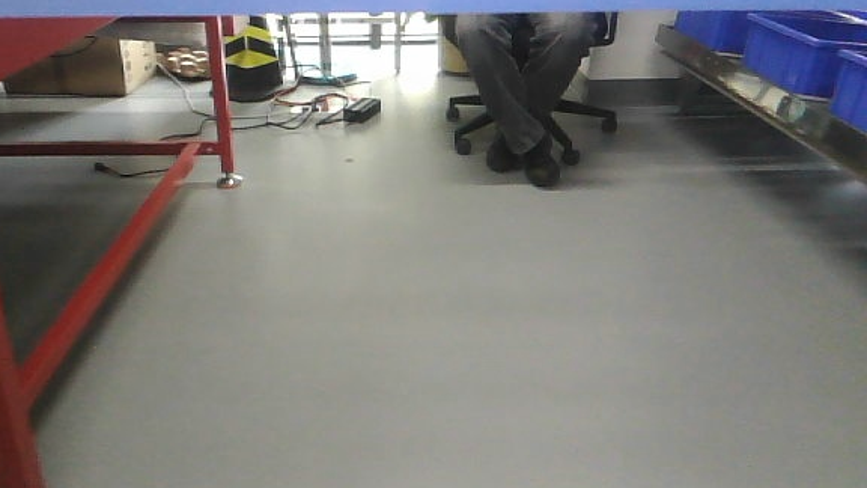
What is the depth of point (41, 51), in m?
1.148
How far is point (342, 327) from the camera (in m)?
1.704
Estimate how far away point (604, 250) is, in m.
1.949
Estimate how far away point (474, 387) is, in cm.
147.1
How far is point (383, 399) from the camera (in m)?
1.459
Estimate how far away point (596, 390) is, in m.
1.470
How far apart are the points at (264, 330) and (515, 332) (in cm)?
56.2
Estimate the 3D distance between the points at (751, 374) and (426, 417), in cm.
66.9
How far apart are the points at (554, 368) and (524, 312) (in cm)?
20.2
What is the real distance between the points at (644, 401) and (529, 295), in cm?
40.2
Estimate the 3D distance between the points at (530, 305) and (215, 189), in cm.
115.5
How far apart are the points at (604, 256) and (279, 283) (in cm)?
83.4
